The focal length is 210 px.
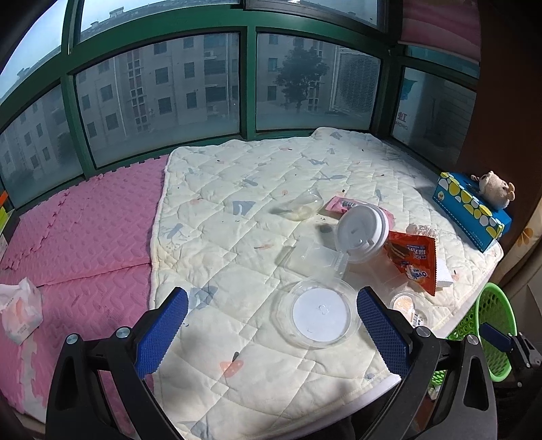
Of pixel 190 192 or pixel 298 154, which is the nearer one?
pixel 190 192

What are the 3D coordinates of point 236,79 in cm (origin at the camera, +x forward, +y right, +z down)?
(53.3, -10.9, -48.1)

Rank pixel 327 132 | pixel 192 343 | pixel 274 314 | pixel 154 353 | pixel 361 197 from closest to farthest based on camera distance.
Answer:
pixel 154 353, pixel 192 343, pixel 274 314, pixel 361 197, pixel 327 132

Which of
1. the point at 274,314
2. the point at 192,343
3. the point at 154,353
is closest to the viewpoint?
the point at 154,353

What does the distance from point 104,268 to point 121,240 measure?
0.218 ft

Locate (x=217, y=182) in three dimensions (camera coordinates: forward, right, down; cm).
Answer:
(44.9, -11.9, -10.7)

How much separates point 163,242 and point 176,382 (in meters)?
0.199

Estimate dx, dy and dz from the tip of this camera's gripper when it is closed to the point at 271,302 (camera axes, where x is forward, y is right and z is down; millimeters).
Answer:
(119, 2, 55)

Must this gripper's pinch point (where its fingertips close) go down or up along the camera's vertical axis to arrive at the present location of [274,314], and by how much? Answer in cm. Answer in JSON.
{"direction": "down", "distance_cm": 6.7}

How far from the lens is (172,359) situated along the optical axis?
0.604 feet

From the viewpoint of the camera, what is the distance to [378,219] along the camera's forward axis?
25.8 cm

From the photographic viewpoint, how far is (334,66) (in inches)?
22.71

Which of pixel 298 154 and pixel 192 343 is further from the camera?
pixel 298 154

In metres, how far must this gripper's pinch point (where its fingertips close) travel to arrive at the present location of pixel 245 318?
0.127

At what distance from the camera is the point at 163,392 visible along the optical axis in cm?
15.3

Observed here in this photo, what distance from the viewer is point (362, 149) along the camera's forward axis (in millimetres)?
644

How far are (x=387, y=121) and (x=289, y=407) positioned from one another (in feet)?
3.454

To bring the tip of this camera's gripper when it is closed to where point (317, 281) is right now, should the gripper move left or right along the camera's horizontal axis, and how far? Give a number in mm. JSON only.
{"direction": "right", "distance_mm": 65}

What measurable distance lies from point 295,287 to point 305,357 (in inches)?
3.74

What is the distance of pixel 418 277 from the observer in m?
0.214

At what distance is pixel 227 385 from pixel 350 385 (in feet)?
0.433

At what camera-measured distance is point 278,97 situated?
2.042ft

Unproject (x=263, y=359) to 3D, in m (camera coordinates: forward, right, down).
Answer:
(0.195, -0.007, 0.140)

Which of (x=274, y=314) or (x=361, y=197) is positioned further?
(x=361, y=197)

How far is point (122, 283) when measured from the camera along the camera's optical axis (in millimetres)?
252

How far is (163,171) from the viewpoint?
0.496m

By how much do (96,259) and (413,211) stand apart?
2.144ft
